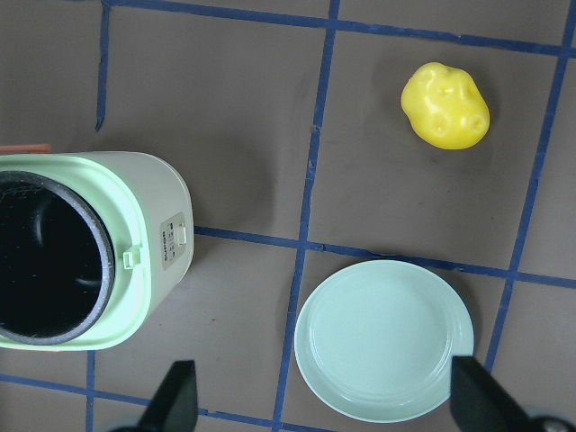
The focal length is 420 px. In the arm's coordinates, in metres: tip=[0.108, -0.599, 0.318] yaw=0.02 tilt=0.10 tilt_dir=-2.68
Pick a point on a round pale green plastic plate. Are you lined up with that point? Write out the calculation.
Round pale green plastic plate: at (382, 328)
Going straight down, the gripper lands at: (326, 229)
Error right in the picture ≈ 0.065 m
Error up in the picture ≈ -0.117 m
Picture right, in the arm's axes = (cos(yaw), sin(yaw)) = (cos(0.02), sin(0.02)) = (1.000, 0.020)
Picture up, in the arm's axes = (-sin(yaw), cos(yaw)) = (-0.020, 1.000)
Move = error right × picture right + error up × picture up = 0.065 × (1.000, 0.020) + (-0.117) × (-0.020, 1.000) = (0.067, -0.116) m
Goal = tip + move = (0.108, -0.599) + (0.067, -0.116) = (0.175, -0.715) m
Distance to move = √(0.067² + (-0.116)²) = 0.134 m
Lined up (within 0.02 m)? 0.134 ≥ 0.02, so no
